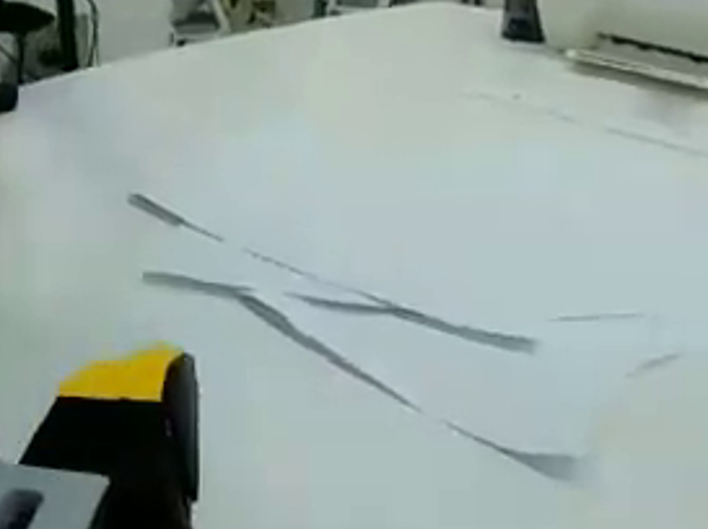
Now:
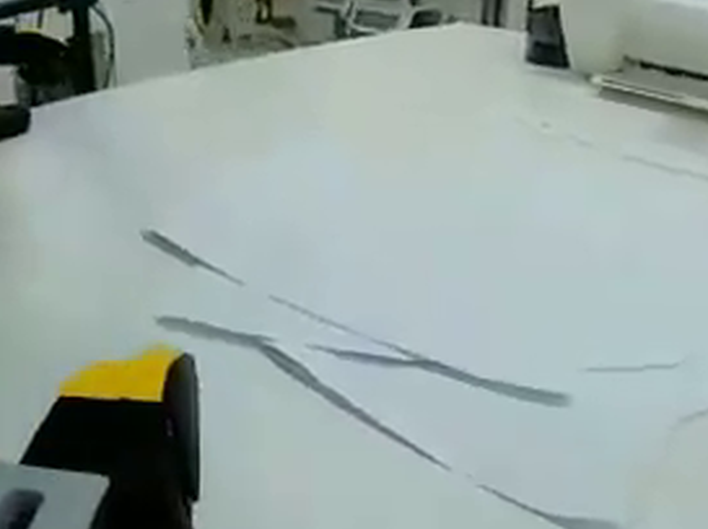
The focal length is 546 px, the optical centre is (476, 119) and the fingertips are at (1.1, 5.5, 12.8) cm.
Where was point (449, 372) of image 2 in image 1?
[421, 319]
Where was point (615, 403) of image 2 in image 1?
[579, 348]
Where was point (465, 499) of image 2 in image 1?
[435, 442]
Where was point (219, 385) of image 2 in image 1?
[200, 334]
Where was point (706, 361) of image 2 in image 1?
[672, 315]
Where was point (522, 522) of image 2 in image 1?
[488, 462]
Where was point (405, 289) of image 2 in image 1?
[380, 244]
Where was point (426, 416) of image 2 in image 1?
[397, 359]
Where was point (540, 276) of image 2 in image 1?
[511, 233]
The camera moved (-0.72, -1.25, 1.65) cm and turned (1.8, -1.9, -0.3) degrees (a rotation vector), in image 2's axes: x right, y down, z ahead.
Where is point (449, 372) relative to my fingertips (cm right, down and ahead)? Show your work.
In image 1: (421, 319)
Lens distortion: too large to triangulate
Depth by eye ≈ 24.5 cm
Right of the camera ≈ -1.3 cm
Down from the camera ≈ 12.3 cm
Offset = (right, down, depth) - fingertips = (-1.3, 12.3, 24.5) - (1.1, 5.5, 12.8) = (-2.4, 6.8, 11.7) cm
Would the fingertips close on that exact spot? no
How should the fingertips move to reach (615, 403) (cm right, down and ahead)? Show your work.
In image 1: (579, 348)
Lens distortion: too large to triangulate
Depth by eye ≈ 22.8 cm
Right of the camera ≈ 6.6 cm
Down from the camera ≈ 13.5 cm
Offset = (right, down, depth) - fingertips = (6.6, 13.5, 22.8) - (1.1, 5.5, 12.8) = (5.5, 8.0, 10.0) cm
Would the fingertips close on that exact spot? no
